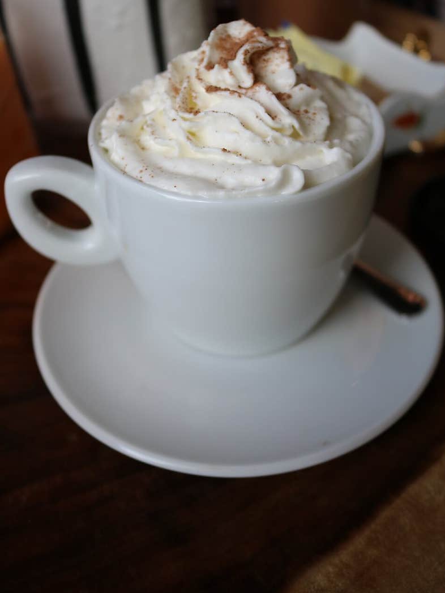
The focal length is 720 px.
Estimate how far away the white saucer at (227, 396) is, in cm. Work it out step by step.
Endpoints: (38, 371), (443, 309)
Real span ≈ 15.4 cm
Apparent span = √((443 − 38)² + (371 − 309)²) = 410 px
Depth = focal length × real span / apparent span = 720 × 15.4 / 410 = 27.0 cm
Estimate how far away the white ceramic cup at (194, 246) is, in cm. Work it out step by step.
Endpoints: (4, 199), (378, 183)
Real span ≈ 13.4 cm
Apparent span = √((378 − 4)² + (199 − 183)²) = 374 px
Depth = focal length × real span / apparent span = 720 × 13.4 / 374 = 25.8 cm
